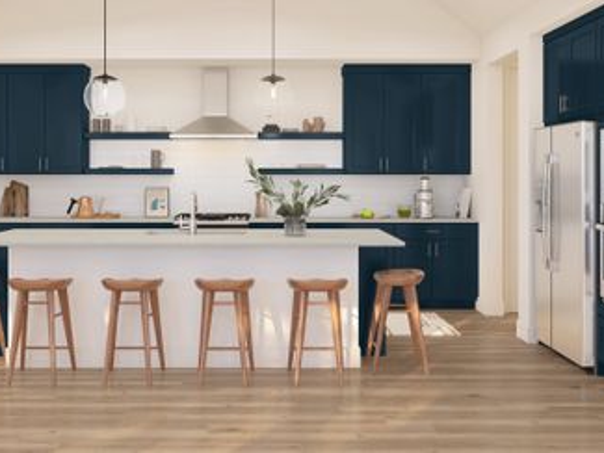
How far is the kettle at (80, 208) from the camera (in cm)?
828.1
